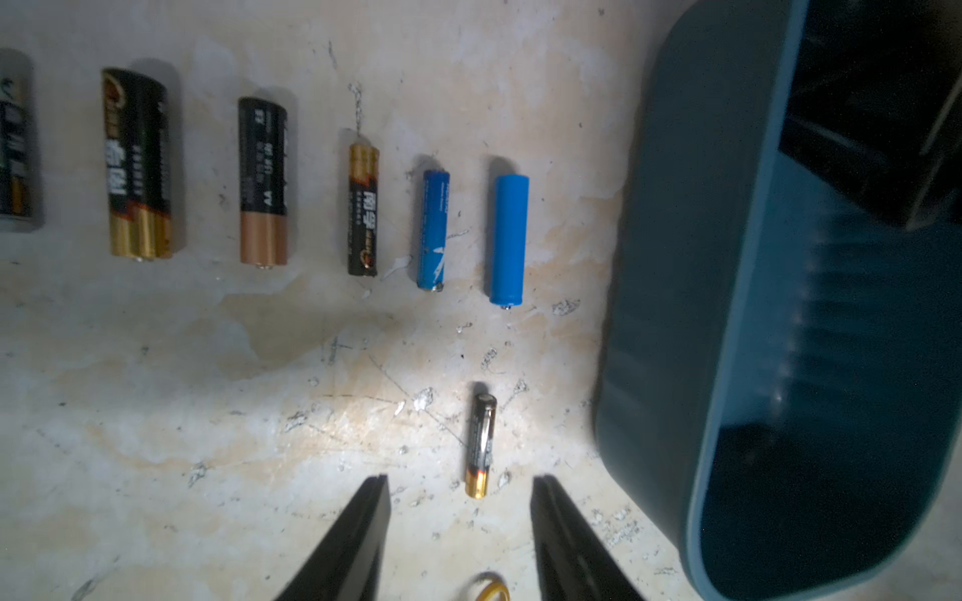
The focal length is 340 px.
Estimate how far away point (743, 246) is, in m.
0.096
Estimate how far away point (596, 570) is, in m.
0.063
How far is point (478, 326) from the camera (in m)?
0.148
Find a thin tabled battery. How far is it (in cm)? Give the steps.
Position in the image: (482, 443)
Edge pixels: (476, 498), (484, 393)
Size in pixels = sqrt((484 - 476)**2 + (498 - 393)**2) = 105 px
Actual size ~ 4.6 cm
Depth = focal length * actual size / size in pixels = 340 * 4.6 / 105 = 14.9 cm
